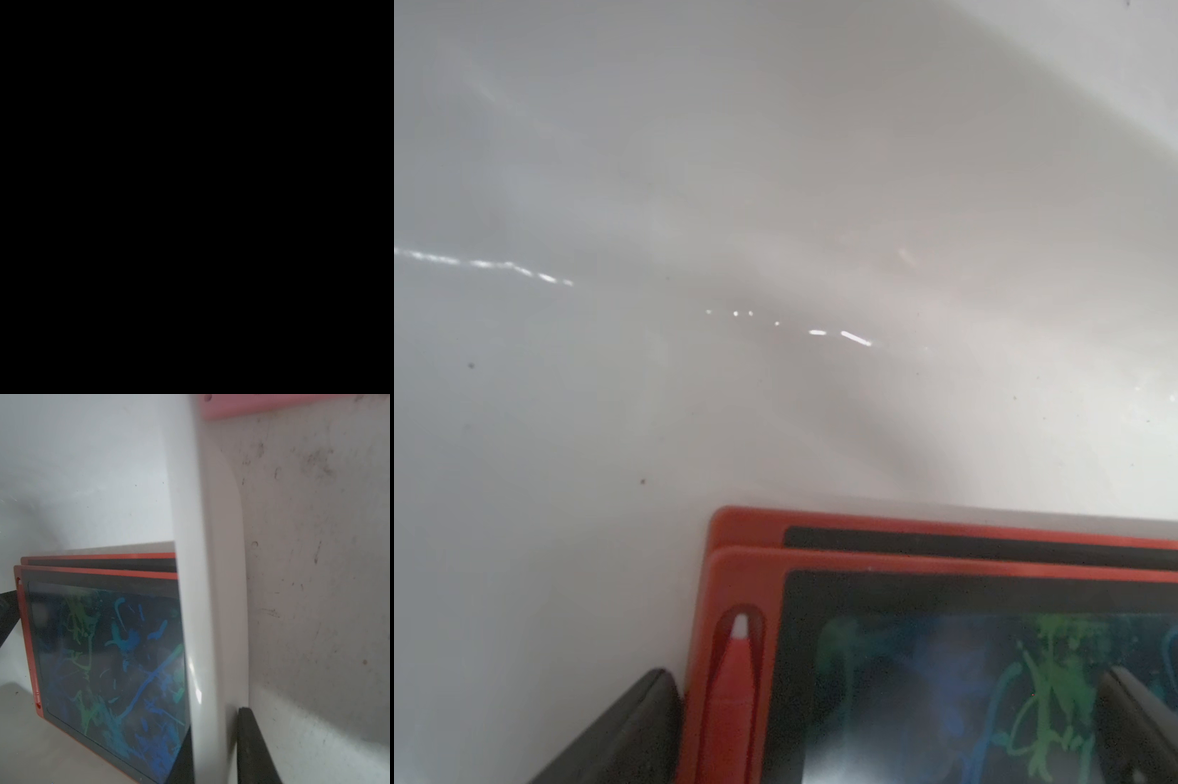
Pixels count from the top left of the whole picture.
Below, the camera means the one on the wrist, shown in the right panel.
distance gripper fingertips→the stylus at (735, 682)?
2.1cm
